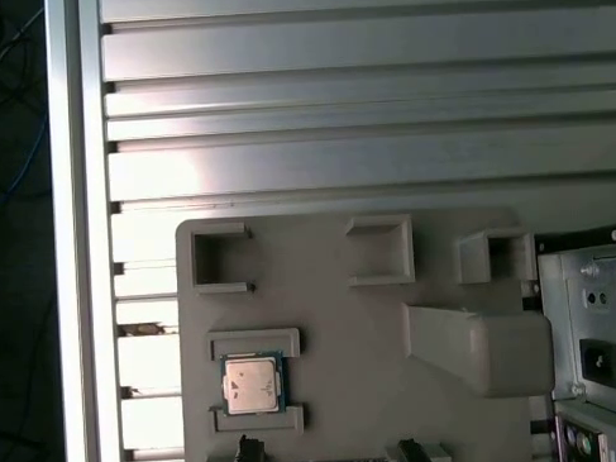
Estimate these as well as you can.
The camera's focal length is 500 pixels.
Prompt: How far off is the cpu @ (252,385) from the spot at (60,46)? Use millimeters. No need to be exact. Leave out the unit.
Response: 253

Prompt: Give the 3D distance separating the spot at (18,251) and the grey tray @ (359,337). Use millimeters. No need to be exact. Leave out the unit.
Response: 1092

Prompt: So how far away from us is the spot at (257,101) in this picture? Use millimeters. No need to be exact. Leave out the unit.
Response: 333

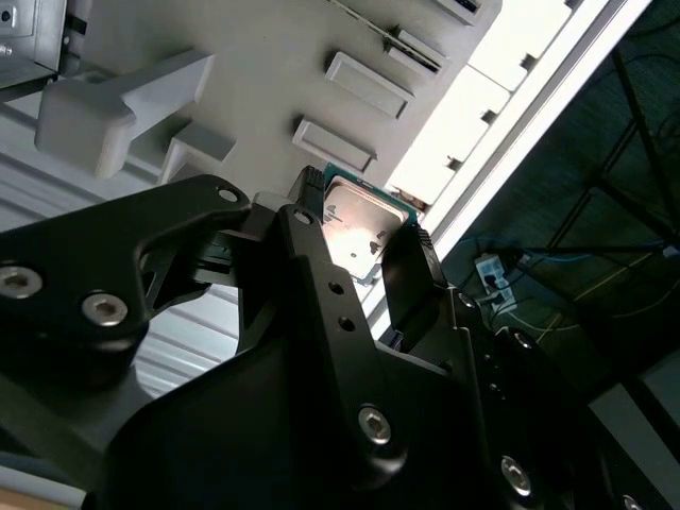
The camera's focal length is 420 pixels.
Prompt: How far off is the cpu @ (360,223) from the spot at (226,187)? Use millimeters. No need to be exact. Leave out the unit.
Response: 55

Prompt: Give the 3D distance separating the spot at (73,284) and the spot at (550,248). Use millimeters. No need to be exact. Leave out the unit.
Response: 1247

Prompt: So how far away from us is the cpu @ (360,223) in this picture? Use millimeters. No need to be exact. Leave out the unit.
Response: 151

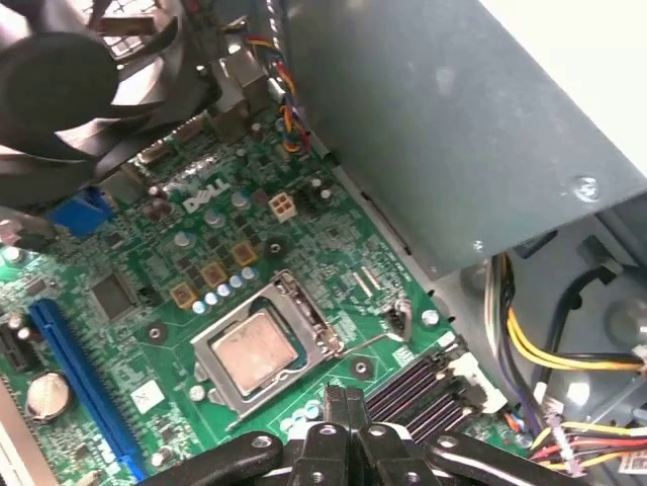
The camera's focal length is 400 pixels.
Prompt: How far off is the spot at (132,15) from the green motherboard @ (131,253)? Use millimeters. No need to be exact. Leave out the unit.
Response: 113

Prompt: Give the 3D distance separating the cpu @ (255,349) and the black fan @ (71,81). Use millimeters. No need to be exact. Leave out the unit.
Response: 132

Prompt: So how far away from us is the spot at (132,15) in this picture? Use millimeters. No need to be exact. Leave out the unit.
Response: 147

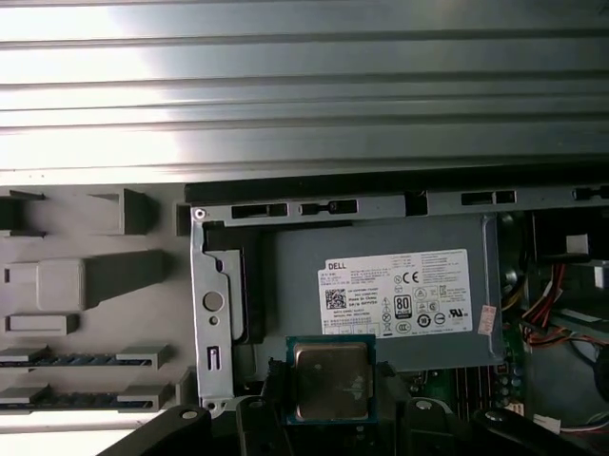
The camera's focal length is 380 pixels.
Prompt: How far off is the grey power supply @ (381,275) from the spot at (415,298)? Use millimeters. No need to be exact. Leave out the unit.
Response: 21

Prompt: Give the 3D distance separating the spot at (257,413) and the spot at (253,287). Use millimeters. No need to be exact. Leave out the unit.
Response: 82

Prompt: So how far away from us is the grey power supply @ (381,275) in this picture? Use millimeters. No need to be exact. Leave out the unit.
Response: 192

